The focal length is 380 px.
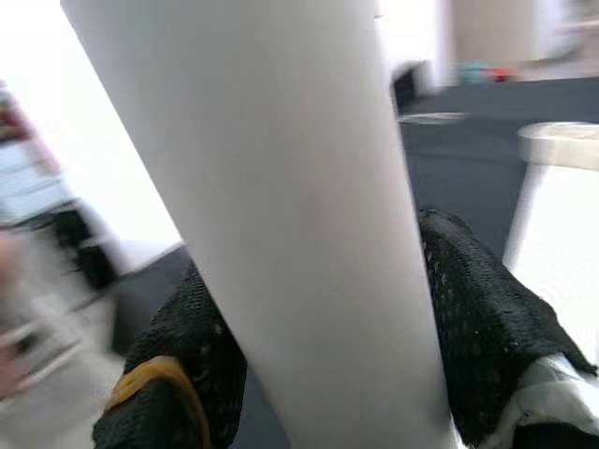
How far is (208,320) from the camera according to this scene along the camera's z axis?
6.3cm

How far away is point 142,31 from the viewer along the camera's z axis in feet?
0.155

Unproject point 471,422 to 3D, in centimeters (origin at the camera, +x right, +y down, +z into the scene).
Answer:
(2.8, 3.3, 6.3)

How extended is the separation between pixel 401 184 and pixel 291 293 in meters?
0.023

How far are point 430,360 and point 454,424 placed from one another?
15 millimetres

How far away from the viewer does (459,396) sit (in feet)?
0.209

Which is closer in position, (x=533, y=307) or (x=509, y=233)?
(x=533, y=307)

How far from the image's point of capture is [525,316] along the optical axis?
5.6 cm

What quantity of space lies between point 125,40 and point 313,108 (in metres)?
0.026

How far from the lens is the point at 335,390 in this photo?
5.9 centimetres

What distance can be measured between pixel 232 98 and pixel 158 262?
0.530m

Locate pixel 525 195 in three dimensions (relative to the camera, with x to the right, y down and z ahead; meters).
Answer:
(0.232, -0.027, 0.394)

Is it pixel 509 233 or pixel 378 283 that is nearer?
pixel 378 283

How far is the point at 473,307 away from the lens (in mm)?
61

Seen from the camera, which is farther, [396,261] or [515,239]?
[515,239]

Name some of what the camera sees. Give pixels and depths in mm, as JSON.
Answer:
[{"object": "leg", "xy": [300, 225], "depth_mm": 53}]

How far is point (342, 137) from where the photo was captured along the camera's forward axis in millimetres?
55

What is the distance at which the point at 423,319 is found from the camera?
61 millimetres
